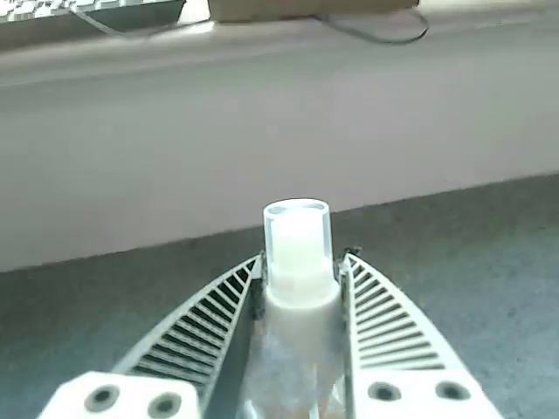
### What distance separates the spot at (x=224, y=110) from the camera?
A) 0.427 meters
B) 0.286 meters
A

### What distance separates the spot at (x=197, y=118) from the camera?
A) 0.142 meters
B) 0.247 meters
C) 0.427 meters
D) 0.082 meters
C

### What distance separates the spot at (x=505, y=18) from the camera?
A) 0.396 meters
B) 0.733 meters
A

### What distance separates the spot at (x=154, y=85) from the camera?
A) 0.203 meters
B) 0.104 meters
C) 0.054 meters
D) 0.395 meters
D

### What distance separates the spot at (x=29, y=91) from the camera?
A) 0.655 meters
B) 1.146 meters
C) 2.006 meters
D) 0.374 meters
D

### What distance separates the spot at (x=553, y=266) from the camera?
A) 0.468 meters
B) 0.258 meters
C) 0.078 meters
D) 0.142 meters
A

